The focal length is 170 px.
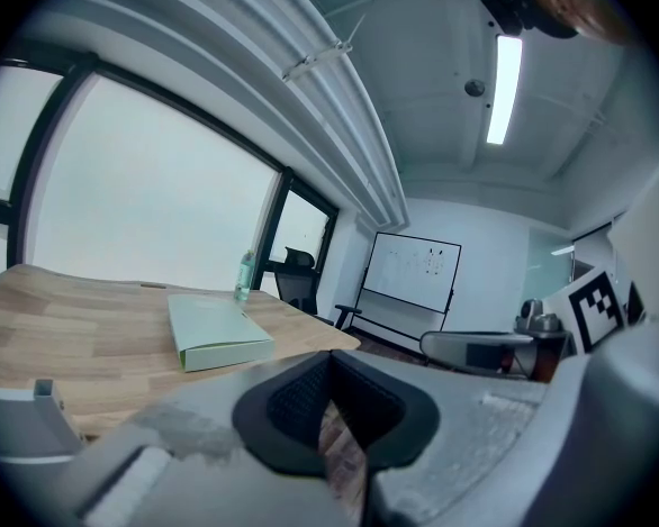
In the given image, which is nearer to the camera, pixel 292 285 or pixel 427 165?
pixel 292 285

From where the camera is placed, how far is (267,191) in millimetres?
1319

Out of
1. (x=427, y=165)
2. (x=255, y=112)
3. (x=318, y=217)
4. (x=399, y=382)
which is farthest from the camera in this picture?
(x=427, y=165)

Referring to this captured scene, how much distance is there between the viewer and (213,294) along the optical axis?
746 mm

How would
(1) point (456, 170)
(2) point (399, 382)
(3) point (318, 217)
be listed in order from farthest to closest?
(1) point (456, 170)
(3) point (318, 217)
(2) point (399, 382)

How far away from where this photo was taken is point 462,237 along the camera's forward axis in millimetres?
2069

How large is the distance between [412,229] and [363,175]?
1.342 metres

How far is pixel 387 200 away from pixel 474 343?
6.819 ft

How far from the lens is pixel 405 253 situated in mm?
2163

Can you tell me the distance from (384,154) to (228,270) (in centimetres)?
149.6

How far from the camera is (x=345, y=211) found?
203.2cm

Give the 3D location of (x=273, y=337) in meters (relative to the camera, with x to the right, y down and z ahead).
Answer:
(-0.196, 0.264, 0.556)

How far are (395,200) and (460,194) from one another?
120.0 centimetres

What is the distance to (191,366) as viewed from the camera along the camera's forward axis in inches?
10.49

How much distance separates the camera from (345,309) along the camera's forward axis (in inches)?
54.91

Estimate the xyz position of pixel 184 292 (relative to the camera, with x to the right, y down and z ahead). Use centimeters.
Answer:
(-66.9, 13.8, 63.5)

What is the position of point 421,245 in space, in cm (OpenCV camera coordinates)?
(119.7, -23.3, 206.4)

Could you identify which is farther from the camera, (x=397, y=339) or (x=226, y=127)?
(x=397, y=339)

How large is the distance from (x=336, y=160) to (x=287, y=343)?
59.19 inches

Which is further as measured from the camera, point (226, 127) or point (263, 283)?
point (263, 283)

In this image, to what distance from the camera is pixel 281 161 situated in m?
1.247

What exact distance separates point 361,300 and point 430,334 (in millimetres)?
2509

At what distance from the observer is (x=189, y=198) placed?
0.846 metres
